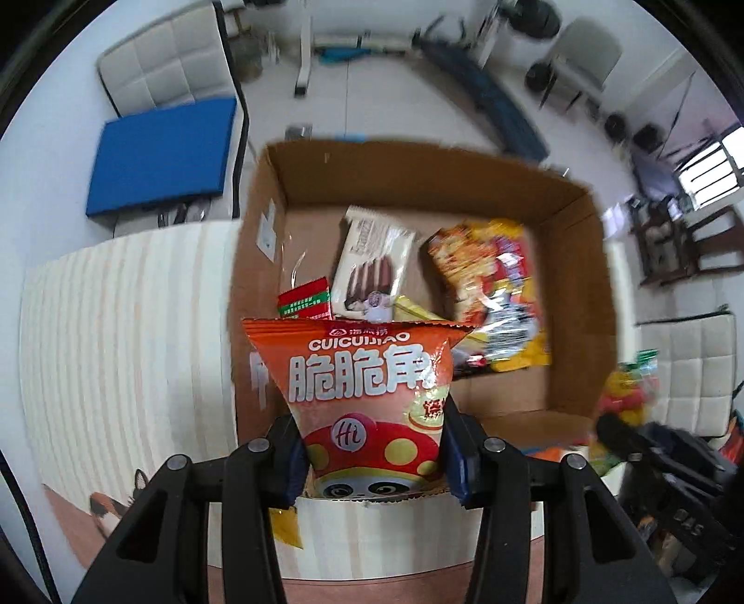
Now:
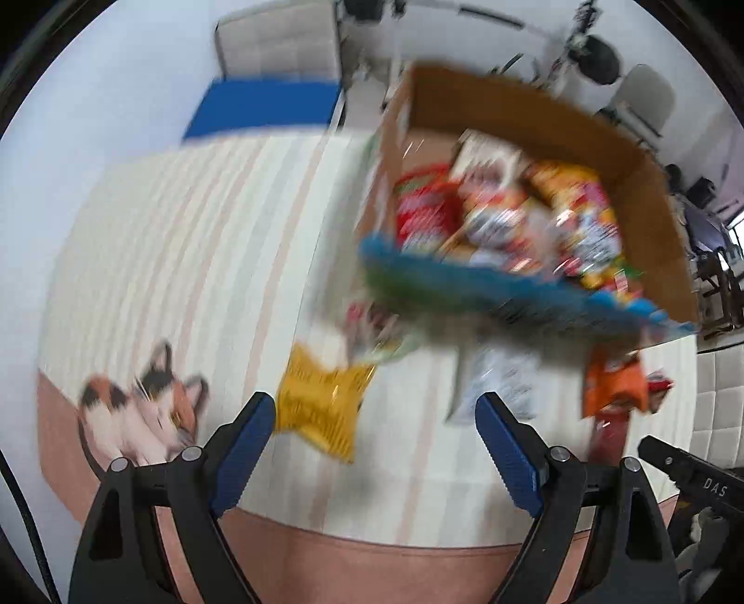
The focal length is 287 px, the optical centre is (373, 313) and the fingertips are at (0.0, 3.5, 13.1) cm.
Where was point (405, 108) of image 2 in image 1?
[269, 204]
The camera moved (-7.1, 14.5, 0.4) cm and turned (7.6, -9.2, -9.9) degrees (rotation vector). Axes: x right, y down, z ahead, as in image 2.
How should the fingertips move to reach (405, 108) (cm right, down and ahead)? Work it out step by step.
In image 1: (269, 204)
Lens distortion: too large to triangulate
Depth by eye ~ 23.3 cm
Right of the camera ~ 3.2 cm
Down from the camera ~ -20.6 cm
Offset = (right, down, depth) - fingertips = (3.2, -20.6, 23.3) - (0.0, 3.5, 13.1) = (3.2, -24.1, 10.2) cm
Would closing now pinch that exact spot? no
